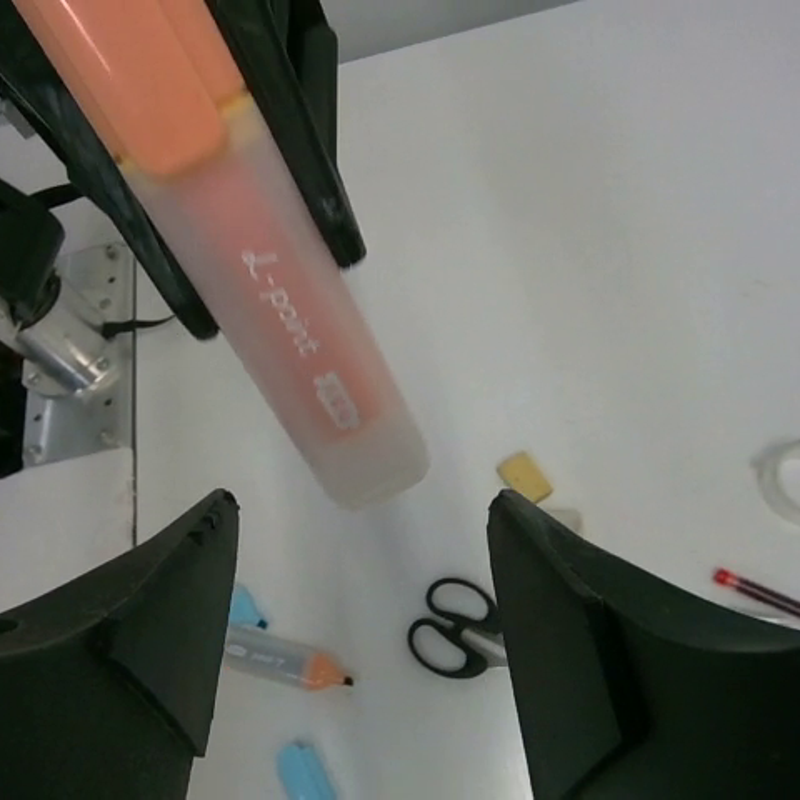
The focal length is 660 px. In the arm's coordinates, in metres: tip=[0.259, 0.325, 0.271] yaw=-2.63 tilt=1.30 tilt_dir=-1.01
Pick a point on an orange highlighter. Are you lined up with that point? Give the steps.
Orange highlighter: pixel (147, 65)
Spot straight below the gripper: (362, 507)
Offset right in the image ≈ -0.014 m
Offset up in the image ≈ 0.036 m
Image right, in the arm's axes = (cos(yaw), sin(yaw)) = (cos(-2.63), sin(-2.63)) = (-0.872, -0.490)
Image up, in the arm's axes = (-sin(yaw), cos(yaw)) = (0.490, -0.872)
Move = offset right * image right + offset up * image up = -0.014 * (-0.872, -0.490) + 0.036 * (0.490, -0.872) = (0.030, -0.025) m
New position = tip + move = (0.259, 0.325) + (0.030, -0.025) = (0.289, 0.300) m
Length of the move = sqrt(0.030^2 + (-0.025)^2) = 0.039 m
Lined up (within 0.02 m)? 0.039 >= 0.02, so no
